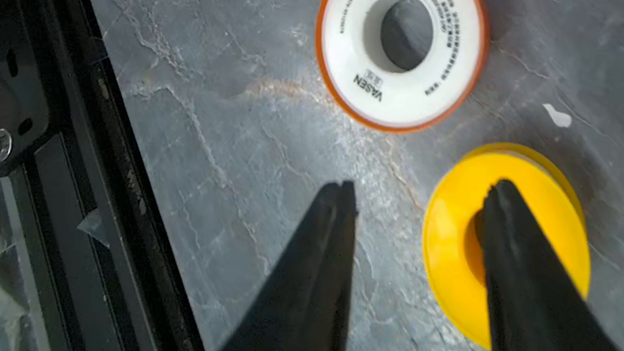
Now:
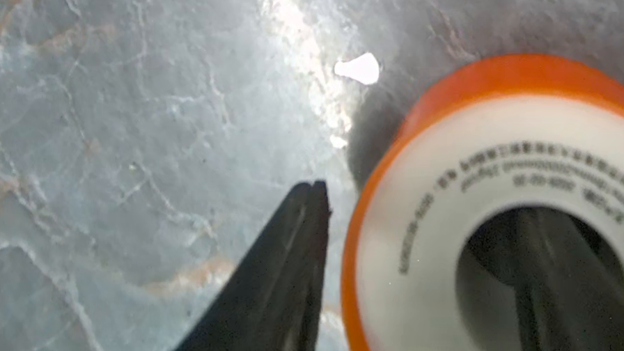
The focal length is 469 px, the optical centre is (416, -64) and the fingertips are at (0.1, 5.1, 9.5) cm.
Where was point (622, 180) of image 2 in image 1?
out of view
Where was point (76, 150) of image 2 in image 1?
[199, 30]
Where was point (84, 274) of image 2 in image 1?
[198, 97]
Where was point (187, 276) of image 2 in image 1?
[250, 89]
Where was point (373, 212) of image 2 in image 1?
[329, 5]
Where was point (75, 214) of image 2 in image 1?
[196, 64]
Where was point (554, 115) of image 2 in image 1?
out of view
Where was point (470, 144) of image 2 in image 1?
out of view
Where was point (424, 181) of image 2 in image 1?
out of view
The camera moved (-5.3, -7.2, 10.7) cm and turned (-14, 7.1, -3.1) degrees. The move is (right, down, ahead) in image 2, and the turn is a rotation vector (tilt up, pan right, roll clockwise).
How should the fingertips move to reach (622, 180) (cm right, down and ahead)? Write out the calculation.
In image 1: out of view, so can't triangulate
Depth by eye ≈ 7.9 cm
Right of the camera ≈ 3.5 cm
Down from the camera ≈ 3.8 cm
From the fingertips = (right, down, depth) − fingertips = (3.5, 3.8, 7.9) − (0.1, 5.1, 9.5) = (3.4, -1.3, -1.6) cm
Is that point where the fingertips would close? no
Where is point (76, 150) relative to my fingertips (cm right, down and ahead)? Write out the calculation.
In image 1: (199, 30)
Lens distortion: small
With the camera's turn undone = (199, 30) rotated by (14, -7.1, 3.1) degrees = (126, -98)
Parallax in y = -98 − 150 = -248 px
Pixels from centre = -98 − (-64) = -34 px
Depth = (focal length × move down − pixels from centre × move ahead) / parallax = (469 × (-7.2) − (-34) × 10.7) / (-248) = (-3376.8 − (-363.8)) / (-248) = -3013 / (-248) = 12.1 cm
Right of the camera ≈ -8.8 cm
Down from the camera ≈ 5.2 cm
From the fingertips = (right, down, depth) − fingertips = (-8.8, 5.2, 12.1) − (0.1, 5.1, 9.5) = (-8.9, 0.1, 2.6) cm
Is that point where the fingertips would close? no
